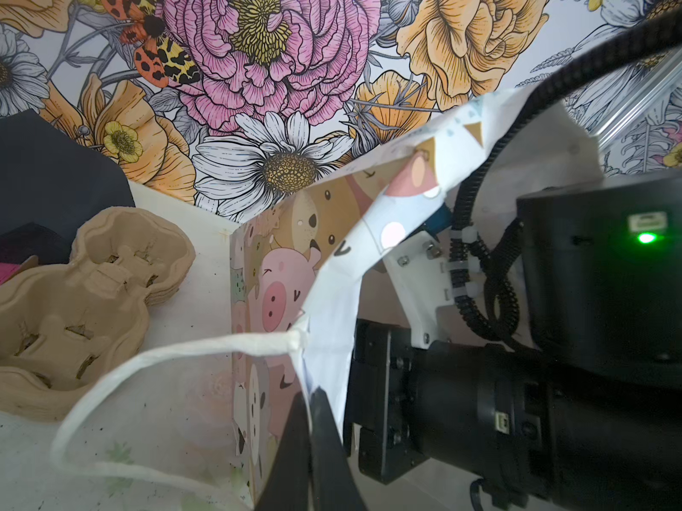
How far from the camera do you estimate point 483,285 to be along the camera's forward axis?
0.162 meters

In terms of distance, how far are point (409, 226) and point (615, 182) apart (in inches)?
2.55

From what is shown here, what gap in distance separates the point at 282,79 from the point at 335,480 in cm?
51.9

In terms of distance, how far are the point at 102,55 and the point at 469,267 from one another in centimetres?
54.2

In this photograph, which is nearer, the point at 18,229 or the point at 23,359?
the point at 23,359

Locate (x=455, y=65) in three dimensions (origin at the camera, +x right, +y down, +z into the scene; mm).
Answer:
(203, -320, 531)

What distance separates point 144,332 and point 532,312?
0.273 m

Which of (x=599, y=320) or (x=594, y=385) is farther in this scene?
(x=594, y=385)

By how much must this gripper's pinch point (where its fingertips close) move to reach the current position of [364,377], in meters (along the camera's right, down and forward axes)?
(0.022, 0.009, 0.052)

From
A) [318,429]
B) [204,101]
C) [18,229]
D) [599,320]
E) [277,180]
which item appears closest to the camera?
[318,429]

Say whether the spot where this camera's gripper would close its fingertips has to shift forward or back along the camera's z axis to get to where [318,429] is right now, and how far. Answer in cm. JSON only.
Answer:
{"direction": "back", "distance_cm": 1.9}

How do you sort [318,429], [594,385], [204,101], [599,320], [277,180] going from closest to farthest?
1. [318,429]
2. [599,320]
3. [594,385]
4. [204,101]
5. [277,180]

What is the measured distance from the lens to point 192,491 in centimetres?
23.5

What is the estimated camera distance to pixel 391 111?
1.791ft

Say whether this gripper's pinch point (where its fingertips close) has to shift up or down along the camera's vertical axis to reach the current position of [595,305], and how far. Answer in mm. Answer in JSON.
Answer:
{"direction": "up", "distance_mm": 33}

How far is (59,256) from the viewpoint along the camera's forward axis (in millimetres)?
249

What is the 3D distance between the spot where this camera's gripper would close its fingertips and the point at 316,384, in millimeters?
13

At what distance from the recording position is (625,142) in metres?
0.674

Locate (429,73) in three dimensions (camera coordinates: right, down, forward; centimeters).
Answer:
(15.5, -30.7, 52.6)

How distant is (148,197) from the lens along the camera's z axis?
0.446 metres

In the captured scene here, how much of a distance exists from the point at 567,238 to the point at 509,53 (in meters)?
0.606

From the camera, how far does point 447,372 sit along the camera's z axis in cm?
14.9

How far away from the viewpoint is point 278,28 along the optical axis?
420 millimetres

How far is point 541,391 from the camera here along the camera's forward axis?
130 millimetres

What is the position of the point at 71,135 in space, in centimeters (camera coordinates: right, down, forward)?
(-43.9, -18.3, 41.6)

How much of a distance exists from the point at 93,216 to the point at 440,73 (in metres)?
0.575

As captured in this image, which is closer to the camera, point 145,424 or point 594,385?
point 594,385
